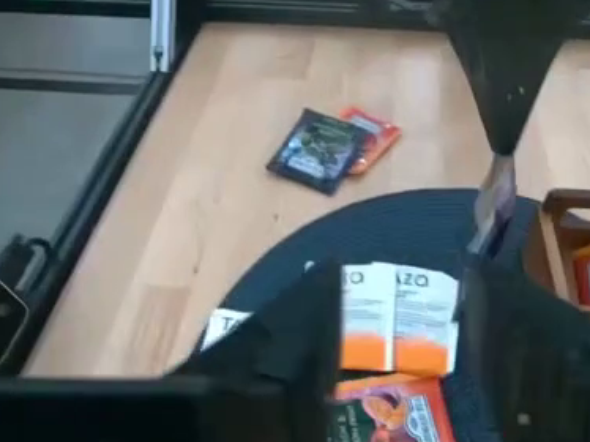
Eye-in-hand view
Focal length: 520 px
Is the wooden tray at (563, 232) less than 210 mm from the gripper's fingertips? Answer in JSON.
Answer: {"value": false}
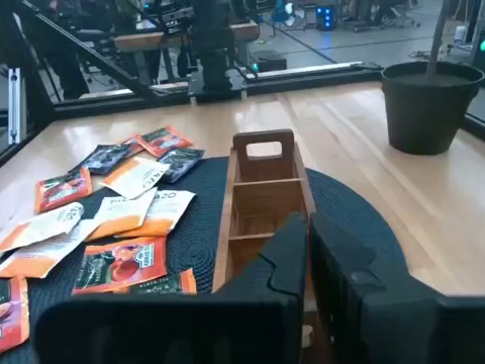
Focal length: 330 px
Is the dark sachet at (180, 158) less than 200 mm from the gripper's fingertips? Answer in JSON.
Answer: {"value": false}
